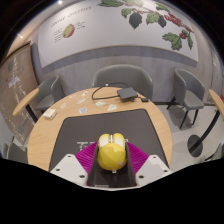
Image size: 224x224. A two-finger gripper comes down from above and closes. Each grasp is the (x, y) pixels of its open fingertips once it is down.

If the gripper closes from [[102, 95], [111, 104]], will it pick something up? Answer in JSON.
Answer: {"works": false, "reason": "off_balance"}

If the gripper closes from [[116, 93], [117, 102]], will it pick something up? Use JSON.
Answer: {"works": true}

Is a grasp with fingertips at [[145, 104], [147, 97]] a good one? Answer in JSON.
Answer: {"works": true}

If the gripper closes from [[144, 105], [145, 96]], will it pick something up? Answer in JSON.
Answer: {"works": true}

